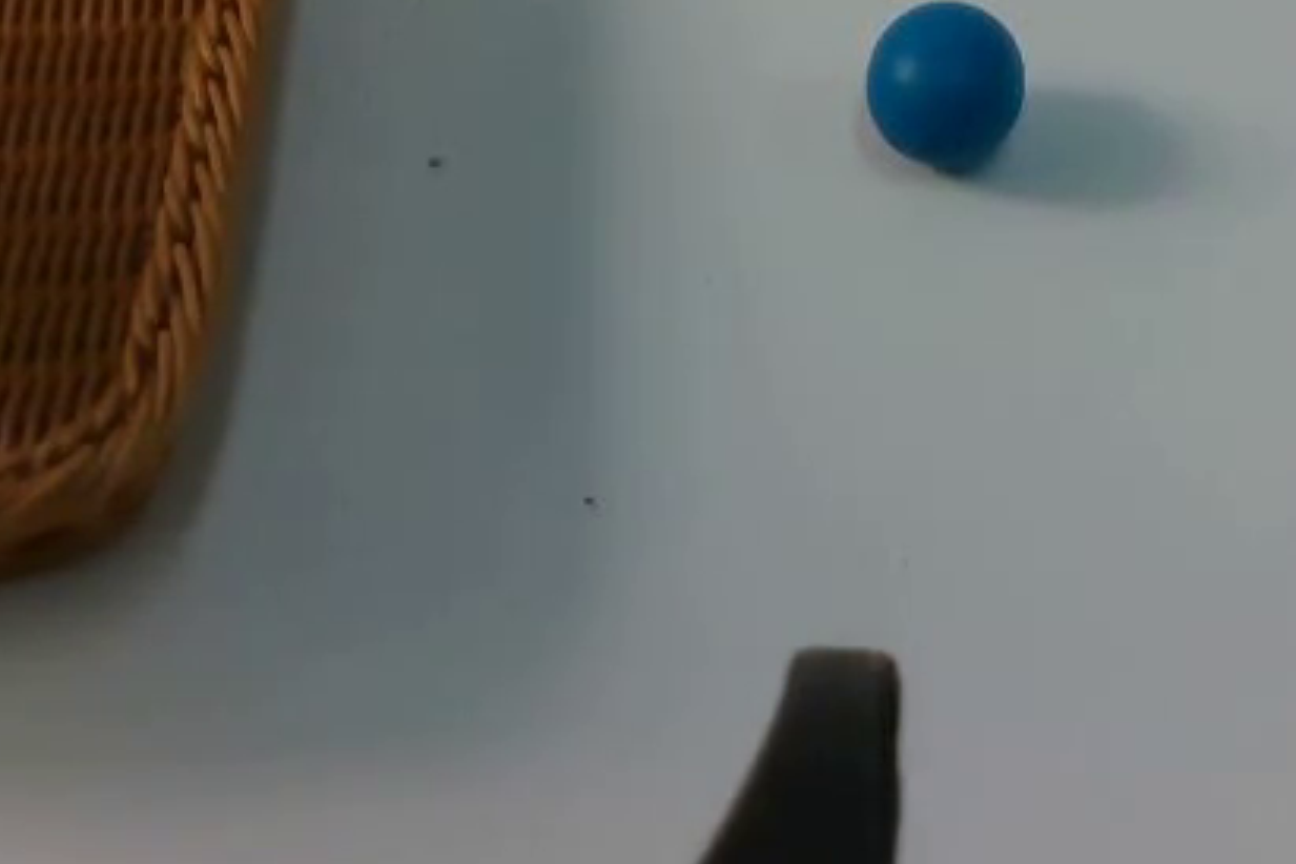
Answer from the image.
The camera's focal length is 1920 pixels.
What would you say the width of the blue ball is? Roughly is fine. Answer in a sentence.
I'd put it at 4 centimeters.
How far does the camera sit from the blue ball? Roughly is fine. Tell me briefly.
48 centimeters.
